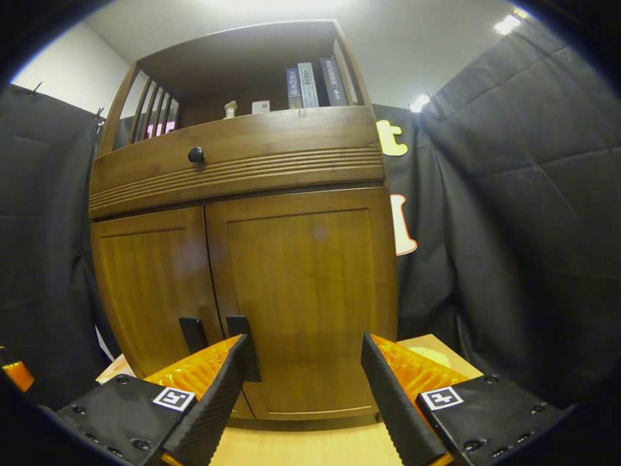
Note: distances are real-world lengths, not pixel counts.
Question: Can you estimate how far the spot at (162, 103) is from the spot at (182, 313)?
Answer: 0.788 m

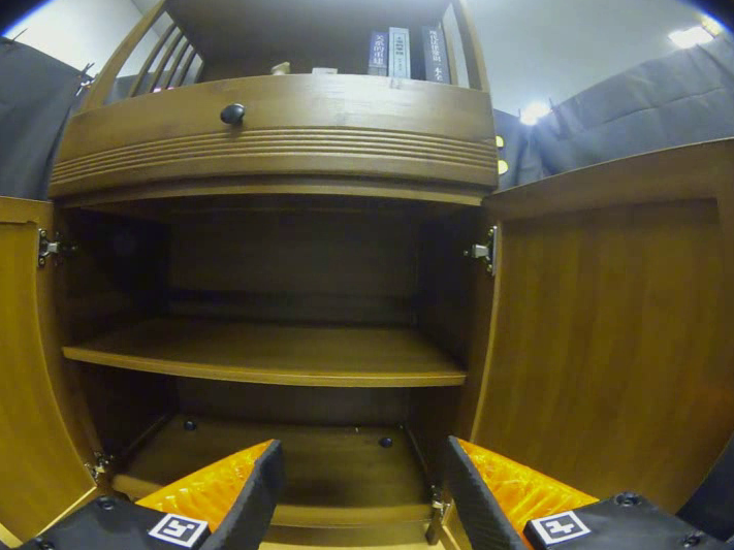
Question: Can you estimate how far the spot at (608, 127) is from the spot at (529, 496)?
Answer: 1.138 m

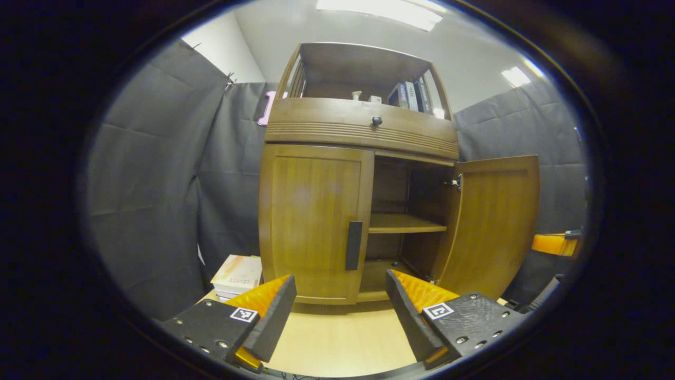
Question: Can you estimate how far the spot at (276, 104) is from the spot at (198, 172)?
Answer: 0.759 m

